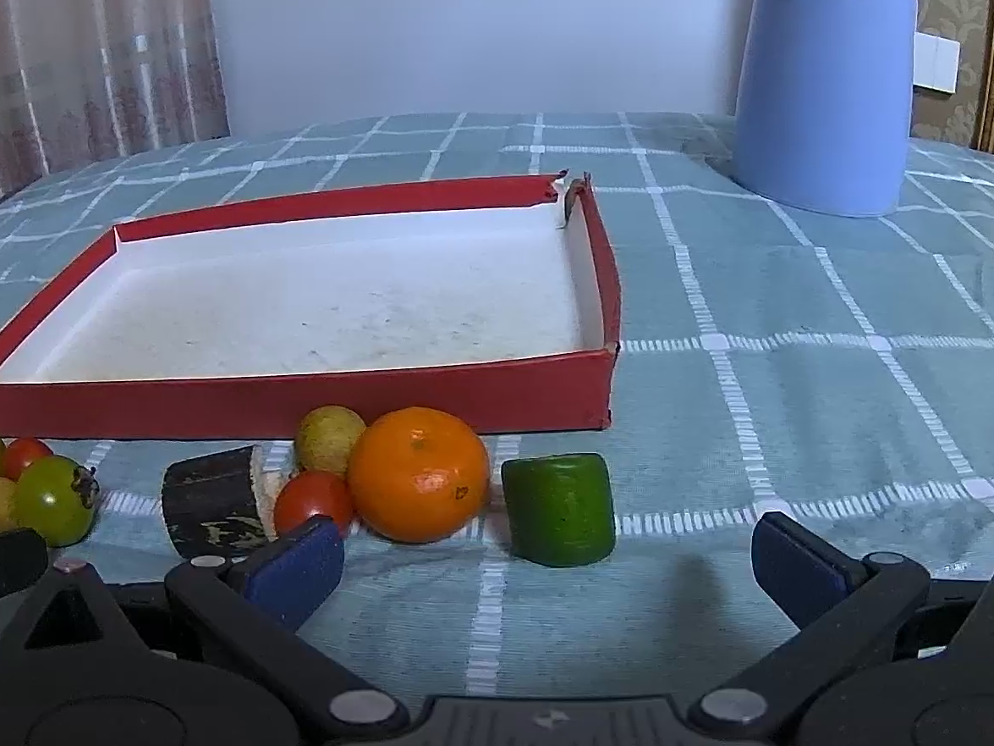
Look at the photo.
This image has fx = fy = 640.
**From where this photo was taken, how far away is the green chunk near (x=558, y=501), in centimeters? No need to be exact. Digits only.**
17

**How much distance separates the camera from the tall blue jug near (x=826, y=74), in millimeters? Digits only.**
388

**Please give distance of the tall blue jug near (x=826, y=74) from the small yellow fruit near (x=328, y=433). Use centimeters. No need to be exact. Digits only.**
40

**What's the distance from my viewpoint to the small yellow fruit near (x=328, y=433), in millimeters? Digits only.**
203

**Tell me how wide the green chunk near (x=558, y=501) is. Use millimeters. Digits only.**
30

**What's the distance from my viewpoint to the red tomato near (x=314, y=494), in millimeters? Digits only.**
184

